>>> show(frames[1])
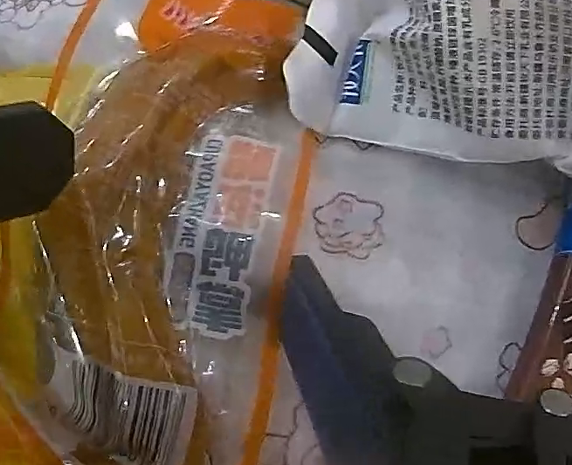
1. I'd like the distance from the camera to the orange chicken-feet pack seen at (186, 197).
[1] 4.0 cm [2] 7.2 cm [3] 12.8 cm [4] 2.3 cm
3
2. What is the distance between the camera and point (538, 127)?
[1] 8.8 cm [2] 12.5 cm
2
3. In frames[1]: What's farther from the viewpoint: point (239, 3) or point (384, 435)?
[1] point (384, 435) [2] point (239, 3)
2
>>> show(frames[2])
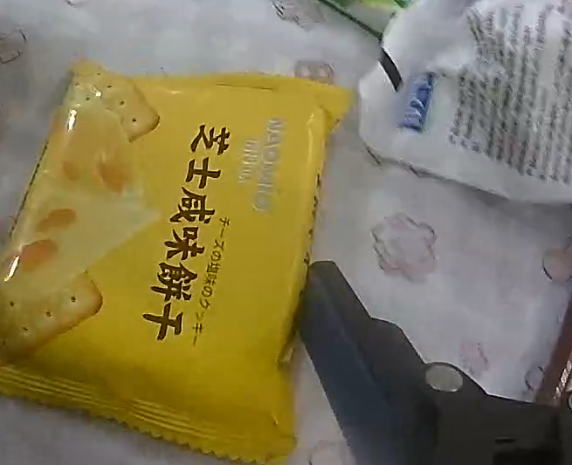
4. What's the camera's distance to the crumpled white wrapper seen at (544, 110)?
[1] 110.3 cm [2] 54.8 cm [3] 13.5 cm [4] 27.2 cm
3
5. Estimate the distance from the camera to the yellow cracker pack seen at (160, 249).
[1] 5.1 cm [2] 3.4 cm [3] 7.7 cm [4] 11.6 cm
4
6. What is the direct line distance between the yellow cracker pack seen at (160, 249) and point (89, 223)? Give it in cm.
1.8 cm
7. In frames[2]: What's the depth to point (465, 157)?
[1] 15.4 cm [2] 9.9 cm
1
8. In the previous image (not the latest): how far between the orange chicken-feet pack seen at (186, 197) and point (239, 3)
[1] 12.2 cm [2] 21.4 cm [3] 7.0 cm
3
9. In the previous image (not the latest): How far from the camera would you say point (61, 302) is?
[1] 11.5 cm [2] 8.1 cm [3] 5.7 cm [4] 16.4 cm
1
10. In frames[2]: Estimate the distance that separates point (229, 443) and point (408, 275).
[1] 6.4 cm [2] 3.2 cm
1
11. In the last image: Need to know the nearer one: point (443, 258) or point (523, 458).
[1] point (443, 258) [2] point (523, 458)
2
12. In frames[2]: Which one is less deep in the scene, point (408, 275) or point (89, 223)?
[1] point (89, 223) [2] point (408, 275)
1
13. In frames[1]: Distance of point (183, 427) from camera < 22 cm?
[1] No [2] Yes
2
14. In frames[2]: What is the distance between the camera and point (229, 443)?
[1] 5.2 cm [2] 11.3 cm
2
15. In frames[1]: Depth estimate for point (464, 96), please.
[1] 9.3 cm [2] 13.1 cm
2
